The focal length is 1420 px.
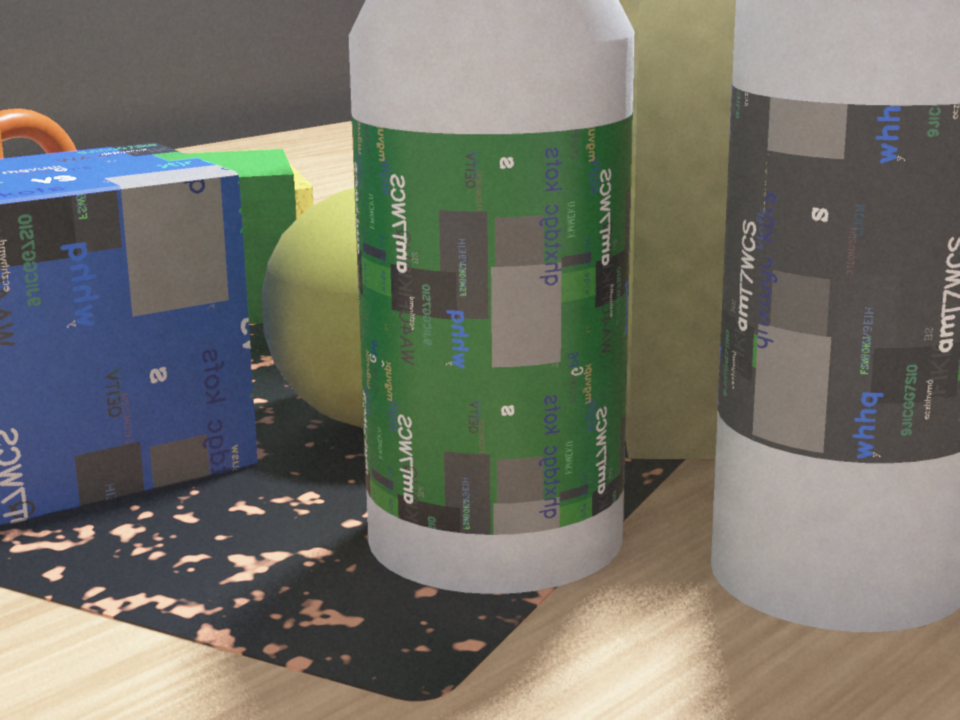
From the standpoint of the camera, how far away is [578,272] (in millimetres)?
311

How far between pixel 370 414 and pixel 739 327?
0.089m

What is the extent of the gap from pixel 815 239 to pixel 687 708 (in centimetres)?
9.8

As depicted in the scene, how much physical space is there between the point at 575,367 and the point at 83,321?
13.2 centimetres

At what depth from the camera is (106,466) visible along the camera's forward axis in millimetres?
379

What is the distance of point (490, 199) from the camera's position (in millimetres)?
300

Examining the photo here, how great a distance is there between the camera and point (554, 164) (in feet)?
0.985

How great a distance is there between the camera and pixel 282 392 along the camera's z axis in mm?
463

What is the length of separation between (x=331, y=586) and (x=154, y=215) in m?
0.109

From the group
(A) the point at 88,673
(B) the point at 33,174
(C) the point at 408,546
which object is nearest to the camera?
(A) the point at 88,673

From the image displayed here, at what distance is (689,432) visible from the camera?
40.3cm

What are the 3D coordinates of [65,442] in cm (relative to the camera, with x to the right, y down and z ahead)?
(-10.8, 2.2, 37.0)

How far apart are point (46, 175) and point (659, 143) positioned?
0.533ft

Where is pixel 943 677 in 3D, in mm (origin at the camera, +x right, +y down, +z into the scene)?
(96, 66, 294)

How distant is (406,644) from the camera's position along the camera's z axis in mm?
307

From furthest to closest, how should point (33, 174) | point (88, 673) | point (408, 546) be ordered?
point (33, 174)
point (408, 546)
point (88, 673)

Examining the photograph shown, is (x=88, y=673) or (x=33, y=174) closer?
(x=88, y=673)

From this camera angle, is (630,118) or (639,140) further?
(639,140)

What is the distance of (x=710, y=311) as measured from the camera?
15.42 inches

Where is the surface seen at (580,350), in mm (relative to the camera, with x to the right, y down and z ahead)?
(22, -2, 317)

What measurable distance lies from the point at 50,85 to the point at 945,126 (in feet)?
2.457

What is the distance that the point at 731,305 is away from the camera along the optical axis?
1.028 ft

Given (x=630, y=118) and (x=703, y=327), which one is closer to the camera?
(x=630, y=118)
